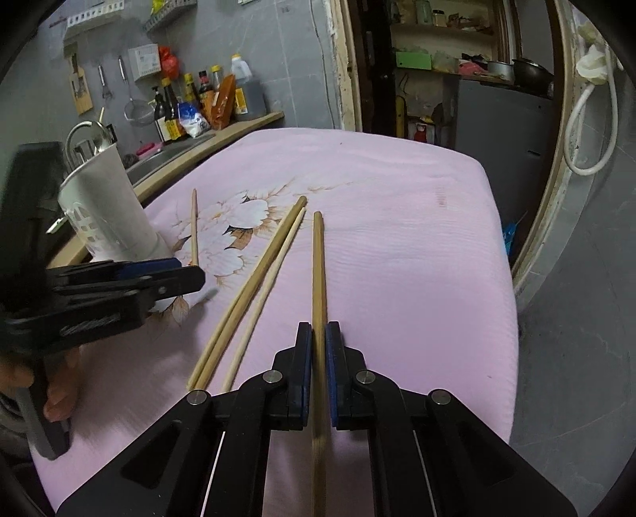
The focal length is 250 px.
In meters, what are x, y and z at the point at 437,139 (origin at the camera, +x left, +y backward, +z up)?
(-0.801, -1.303, 0.826)

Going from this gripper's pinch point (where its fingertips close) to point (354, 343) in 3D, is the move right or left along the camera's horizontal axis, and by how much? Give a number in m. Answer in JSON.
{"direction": "right", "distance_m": 0.021}

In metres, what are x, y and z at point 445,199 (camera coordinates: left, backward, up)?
(-0.133, -0.218, 0.068)

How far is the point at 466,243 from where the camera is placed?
168mm

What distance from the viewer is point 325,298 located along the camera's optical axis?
0.503 feet

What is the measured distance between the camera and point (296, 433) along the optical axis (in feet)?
0.326

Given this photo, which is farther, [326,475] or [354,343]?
[354,343]

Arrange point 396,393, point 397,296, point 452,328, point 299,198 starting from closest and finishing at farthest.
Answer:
point 396,393 < point 452,328 < point 397,296 < point 299,198

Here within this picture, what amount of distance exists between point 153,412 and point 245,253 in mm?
149

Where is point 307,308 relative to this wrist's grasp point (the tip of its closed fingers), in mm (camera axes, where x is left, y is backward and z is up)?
(6, -25, 10)

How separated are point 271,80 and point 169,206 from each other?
631mm

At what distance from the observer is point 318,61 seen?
549 millimetres

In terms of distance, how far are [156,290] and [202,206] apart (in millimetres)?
186

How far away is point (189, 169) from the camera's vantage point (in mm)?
484

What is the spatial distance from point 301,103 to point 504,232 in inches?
41.06

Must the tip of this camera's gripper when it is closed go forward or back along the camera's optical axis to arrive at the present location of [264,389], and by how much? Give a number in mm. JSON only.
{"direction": "back", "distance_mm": 62}

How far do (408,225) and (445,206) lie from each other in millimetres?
54

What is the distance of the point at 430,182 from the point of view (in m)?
0.245

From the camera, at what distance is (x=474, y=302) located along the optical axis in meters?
0.130

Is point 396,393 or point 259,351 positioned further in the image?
point 259,351

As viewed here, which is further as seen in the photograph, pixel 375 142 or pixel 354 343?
pixel 375 142

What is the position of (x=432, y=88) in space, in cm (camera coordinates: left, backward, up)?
(-87.4, -131.5, 132.8)

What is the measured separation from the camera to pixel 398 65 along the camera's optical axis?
3.917ft

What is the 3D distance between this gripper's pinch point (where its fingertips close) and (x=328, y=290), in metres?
0.038

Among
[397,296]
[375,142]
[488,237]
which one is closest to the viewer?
[397,296]

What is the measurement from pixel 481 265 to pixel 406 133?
1.761 meters

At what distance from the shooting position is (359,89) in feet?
2.031
